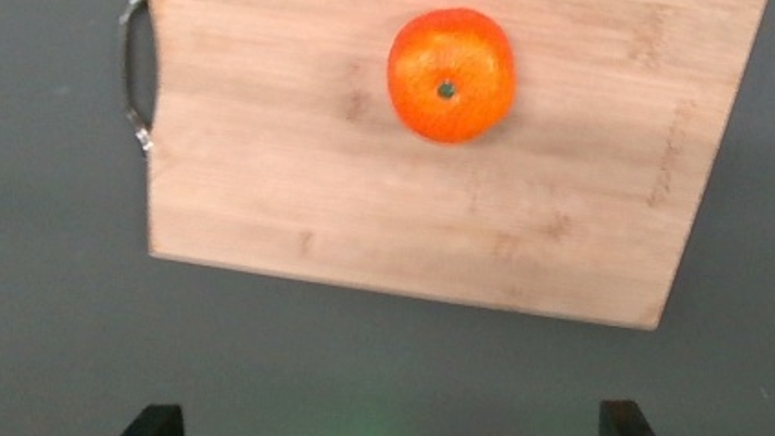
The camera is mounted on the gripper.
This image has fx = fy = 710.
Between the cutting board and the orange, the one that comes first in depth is the orange.
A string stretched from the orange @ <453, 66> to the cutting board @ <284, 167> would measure 5 in.
